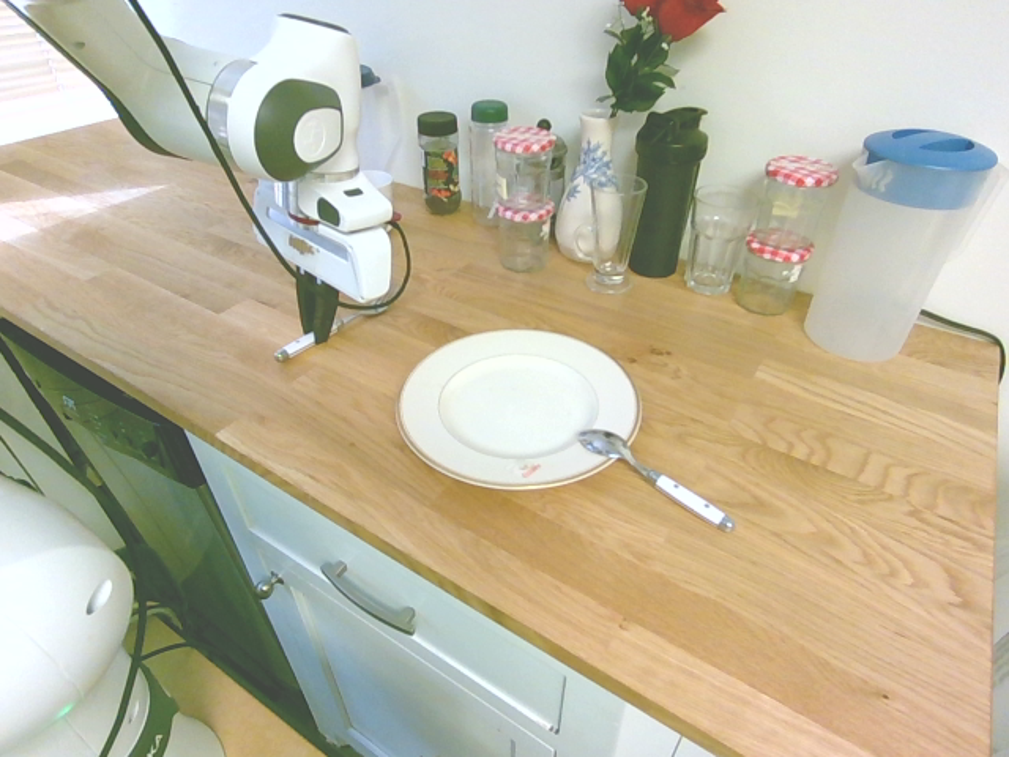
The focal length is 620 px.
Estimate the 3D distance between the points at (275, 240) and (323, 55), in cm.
23.2
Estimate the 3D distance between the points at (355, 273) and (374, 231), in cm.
4.8
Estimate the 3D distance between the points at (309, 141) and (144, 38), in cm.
14.3
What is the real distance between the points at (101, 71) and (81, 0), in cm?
14.9
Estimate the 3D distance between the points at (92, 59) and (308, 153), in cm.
16.1
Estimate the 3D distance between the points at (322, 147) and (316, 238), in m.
0.14
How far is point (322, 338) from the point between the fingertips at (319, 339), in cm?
1.5
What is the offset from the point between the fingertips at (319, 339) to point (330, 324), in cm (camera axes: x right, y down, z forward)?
1.9, -1.8, -1.8
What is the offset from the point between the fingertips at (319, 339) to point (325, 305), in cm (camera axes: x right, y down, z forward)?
2.1, -3.7, -4.6
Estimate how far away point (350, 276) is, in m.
0.65
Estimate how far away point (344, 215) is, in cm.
60.6
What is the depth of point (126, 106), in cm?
51.6
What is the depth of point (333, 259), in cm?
66.0
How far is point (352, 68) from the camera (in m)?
0.58
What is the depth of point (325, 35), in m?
0.55
